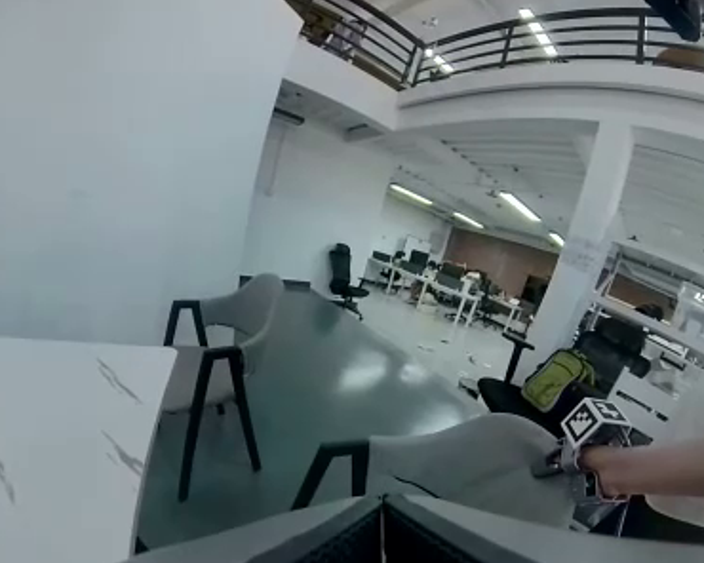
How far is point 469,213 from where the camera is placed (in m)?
5.24

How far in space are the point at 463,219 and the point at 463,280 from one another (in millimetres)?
1234

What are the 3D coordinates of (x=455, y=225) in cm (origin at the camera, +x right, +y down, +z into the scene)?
(217.3, -125.2, 599.7)

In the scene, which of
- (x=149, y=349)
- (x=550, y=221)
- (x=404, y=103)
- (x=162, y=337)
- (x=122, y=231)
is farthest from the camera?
(x=550, y=221)

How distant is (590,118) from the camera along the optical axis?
5.269ft

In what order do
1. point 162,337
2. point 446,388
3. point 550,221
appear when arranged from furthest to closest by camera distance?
point 550,221
point 446,388
point 162,337

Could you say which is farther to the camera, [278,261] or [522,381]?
[278,261]

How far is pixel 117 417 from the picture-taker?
0.31 metres

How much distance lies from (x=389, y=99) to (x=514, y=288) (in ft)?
12.29

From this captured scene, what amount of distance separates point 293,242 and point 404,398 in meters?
3.19

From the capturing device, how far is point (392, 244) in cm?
621.2

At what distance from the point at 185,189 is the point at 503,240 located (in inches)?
211.59

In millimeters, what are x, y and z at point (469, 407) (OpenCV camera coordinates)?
(953, 1001, 2046)

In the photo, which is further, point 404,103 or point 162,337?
point 404,103

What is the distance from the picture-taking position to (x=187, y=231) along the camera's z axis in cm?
130.1

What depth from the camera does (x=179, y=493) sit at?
79.3cm

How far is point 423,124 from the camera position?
3011 millimetres

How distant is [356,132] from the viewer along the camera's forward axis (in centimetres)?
432.4

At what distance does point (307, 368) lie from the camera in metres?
2.12

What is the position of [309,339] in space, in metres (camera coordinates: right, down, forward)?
(-0.415, 0.546, 2.702)

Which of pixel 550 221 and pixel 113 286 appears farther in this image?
pixel 550 221

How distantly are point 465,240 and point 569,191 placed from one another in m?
2.60

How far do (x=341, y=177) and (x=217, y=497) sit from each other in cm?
451.9
